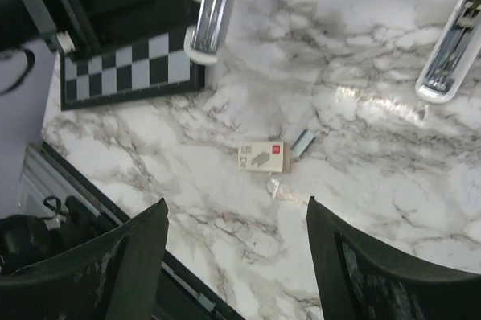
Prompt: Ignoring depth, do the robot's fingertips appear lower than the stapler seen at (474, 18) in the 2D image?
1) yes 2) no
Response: 1

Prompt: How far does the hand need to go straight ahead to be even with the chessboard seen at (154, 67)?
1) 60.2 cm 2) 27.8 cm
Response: 2

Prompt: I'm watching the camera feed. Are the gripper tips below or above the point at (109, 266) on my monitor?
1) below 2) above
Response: 2

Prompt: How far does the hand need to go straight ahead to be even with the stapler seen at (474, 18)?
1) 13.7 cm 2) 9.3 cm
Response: 1

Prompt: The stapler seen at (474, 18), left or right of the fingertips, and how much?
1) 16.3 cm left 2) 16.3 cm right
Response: 2

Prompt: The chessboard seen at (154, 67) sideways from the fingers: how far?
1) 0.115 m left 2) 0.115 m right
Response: 1

